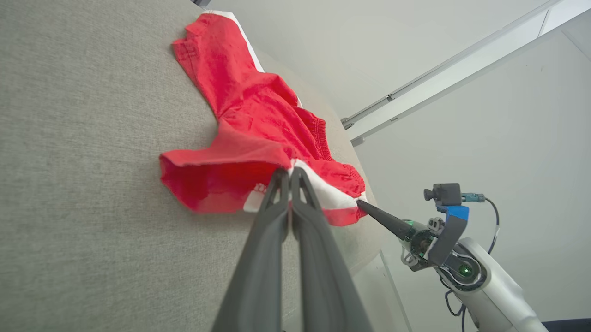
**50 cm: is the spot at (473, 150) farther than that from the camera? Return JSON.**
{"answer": true}

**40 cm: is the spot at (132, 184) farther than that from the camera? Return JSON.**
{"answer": false}

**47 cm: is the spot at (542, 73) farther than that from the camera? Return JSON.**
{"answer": true}

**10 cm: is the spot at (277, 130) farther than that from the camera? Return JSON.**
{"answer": true}

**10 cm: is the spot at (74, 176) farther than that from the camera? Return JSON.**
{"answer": true}

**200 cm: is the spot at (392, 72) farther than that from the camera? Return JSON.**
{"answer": false}

